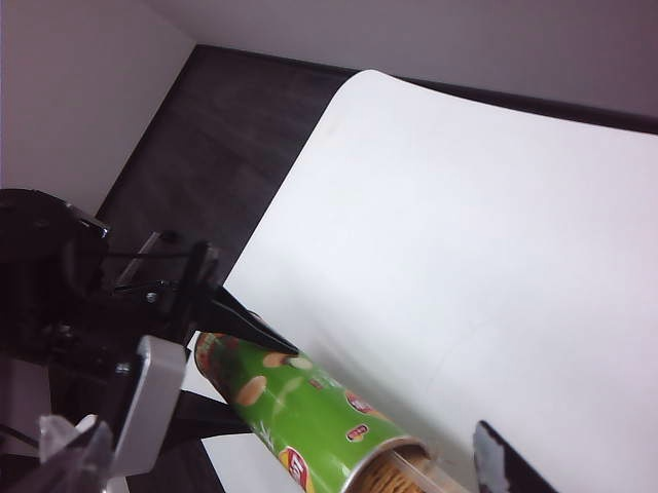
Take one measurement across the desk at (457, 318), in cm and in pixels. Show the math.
Physical size: about 29.4 cm
Edge pixels: (429, 442), (505, 110)
Apparent size = sqrt((505 - 429)^2 + (442 - 110)^2) = 341 px
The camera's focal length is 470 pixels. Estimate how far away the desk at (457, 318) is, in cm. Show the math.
Distance = focal length * physical size / apparent size = 470 * 29.4 / 341 = 40.5 cm
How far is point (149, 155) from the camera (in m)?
3.237
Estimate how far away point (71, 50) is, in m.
2.702
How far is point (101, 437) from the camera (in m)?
0.086
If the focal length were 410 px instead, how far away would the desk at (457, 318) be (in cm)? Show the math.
Distance = focal length * physical size / apparent size = 410 * 29.4 / 341 = 35.3 cm
